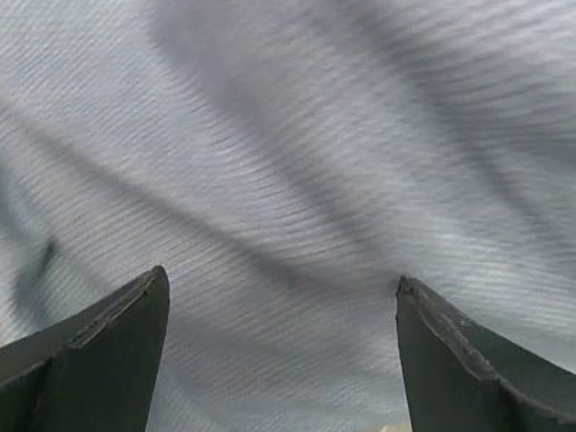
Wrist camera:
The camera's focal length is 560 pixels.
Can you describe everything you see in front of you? A greyish-blue fabric with fine ribbed lines fills almost the whole view, with soft folds and shadows running diagonally across it. Two dark gripper fingers reach in from the bottom left and bottom right corners. A small pale yellowish patch shows at the bottom edge near the right finger.
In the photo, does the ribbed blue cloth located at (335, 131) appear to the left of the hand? no
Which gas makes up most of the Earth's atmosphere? Nitrogen
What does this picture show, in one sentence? It shows a close-up of wrinkled, greyish-blue ribbed fabric with two dark gripper fingers at the lower corners.
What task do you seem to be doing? Handling a piece of cloth, perhaps folding it
